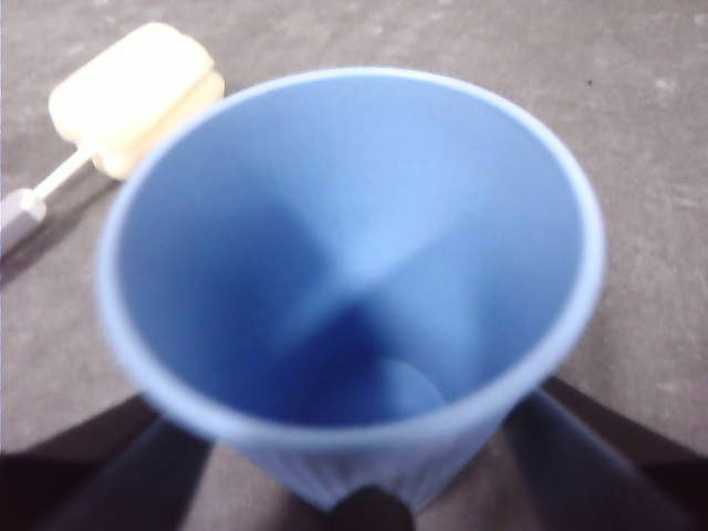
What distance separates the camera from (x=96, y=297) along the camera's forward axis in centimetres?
21.1

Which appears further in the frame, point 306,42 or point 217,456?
point 306,42

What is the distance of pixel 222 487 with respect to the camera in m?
0.158

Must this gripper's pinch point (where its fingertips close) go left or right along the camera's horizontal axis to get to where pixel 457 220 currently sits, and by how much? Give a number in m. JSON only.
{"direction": "right", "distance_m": 0.022}

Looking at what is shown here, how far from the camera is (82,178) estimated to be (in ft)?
0.859

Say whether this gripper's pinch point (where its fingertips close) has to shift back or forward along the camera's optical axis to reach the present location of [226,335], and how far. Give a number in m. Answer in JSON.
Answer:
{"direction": "back", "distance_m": 0.022}

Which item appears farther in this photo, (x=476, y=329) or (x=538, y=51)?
(x=538, y=51)

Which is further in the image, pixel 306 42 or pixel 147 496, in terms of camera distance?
pixel 306 42

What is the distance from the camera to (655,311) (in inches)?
7.34

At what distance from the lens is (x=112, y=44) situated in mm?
356

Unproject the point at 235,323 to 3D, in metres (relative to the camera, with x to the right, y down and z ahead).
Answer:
(-0.030, 0.014, 0.116)

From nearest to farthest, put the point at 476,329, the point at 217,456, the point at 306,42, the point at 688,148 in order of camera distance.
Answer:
the point at 476,329
the point at 217,456
the point at 688,148
the point at 306,42

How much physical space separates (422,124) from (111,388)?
0.150 metres

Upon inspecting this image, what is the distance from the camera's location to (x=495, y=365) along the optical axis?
113 millimetres

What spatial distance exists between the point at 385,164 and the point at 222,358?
0.186 ft

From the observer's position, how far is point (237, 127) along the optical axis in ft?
0.325

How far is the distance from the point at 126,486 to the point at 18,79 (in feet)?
1.165

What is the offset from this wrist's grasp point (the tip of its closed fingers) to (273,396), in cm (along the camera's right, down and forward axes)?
(-2.5, 1.2, 0.9)

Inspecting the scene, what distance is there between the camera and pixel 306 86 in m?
0.100

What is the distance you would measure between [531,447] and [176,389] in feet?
0.262

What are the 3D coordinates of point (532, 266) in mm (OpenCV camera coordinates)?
(32, 0, 93)

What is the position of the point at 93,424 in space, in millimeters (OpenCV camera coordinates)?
(-48, 28, 88)

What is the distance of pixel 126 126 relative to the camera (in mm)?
232

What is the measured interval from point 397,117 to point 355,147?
0.040ft

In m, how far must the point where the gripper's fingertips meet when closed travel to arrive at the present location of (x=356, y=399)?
0.034

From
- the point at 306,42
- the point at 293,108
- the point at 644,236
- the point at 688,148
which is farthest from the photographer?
the point at 306,42

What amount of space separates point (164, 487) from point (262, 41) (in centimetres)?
31.6
